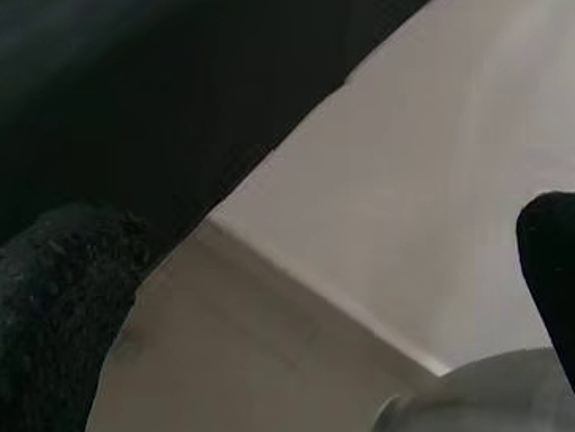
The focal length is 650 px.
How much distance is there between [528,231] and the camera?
3.98 inches

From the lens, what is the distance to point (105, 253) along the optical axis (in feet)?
0.290

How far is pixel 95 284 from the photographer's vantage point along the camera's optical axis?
8.4 centimetres

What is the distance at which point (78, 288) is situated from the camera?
0.256 ft

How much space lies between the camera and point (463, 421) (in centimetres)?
46.6

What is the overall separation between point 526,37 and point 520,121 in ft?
0.261

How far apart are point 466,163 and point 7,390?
553mm

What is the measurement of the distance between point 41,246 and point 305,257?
2.538 feet

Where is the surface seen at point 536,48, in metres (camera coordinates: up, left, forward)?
(0.124, -0.185, 0.467)

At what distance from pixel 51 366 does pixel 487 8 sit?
46.0 cm

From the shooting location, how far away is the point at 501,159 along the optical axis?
0.558 meters

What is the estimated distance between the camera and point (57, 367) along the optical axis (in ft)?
0.236

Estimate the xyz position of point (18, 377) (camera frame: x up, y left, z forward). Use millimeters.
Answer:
(-16, 27, 64)

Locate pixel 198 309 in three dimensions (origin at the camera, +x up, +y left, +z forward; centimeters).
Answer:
(-12.4, 12.0, 87.5)

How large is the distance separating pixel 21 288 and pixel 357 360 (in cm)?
82.8

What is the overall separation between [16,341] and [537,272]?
7.3 centimetres

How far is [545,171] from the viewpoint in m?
0.544

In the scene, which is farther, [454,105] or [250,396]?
[250,396]

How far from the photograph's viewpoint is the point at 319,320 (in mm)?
887
